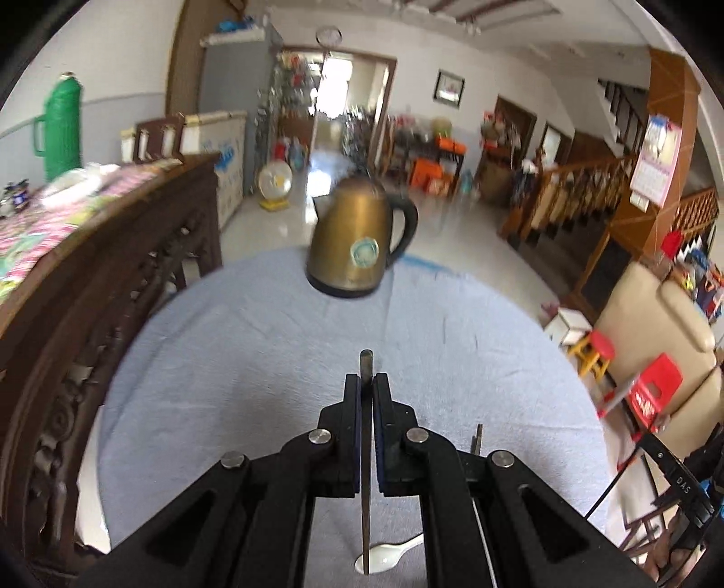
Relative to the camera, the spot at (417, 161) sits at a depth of 11.8 feet.
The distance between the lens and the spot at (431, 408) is 1.2 feet.
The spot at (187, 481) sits 0.7 feet from the camera.
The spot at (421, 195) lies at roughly 11.7 feet from the camera.
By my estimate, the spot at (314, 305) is 1.6 feet from the camera.
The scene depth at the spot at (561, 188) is 7.7 feet.
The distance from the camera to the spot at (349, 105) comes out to 11.7 feet.
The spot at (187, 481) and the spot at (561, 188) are 12.0 feet apart.
